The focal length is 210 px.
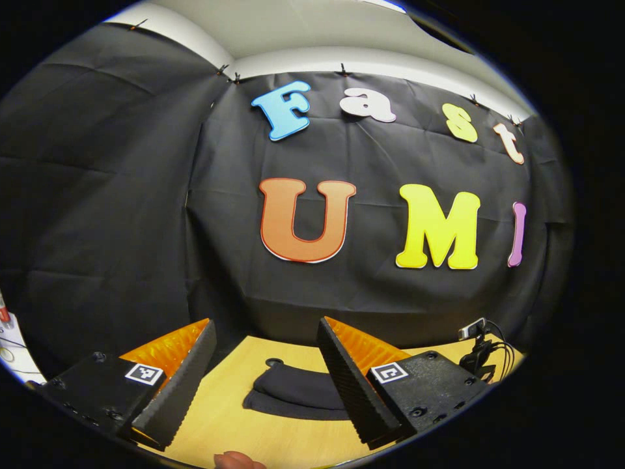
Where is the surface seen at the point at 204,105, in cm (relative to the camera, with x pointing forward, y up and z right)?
(57.6, 57.9, -38.2)

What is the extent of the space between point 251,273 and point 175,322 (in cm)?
35.5

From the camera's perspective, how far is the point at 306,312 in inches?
22.93

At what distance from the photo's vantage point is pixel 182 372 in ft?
0.197

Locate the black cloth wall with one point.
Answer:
(102, 214)

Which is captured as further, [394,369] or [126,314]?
[126,314]

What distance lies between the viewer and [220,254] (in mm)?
603

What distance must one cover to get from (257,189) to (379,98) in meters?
0.684

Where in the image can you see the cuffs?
(297, 391)

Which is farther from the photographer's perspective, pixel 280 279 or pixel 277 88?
pixel 277 88

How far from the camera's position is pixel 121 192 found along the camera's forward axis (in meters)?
0.369

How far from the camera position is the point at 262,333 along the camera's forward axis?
2.027 ft

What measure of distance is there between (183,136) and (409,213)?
0.785m

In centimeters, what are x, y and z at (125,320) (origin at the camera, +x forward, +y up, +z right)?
(39.4, -31.2, -55.7)

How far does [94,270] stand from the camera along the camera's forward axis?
30.7 centimetres

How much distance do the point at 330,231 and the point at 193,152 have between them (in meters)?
0.556

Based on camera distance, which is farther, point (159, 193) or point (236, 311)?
point (236, 311)

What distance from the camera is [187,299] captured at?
1.942 ft

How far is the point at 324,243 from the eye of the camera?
60.8 centimetres
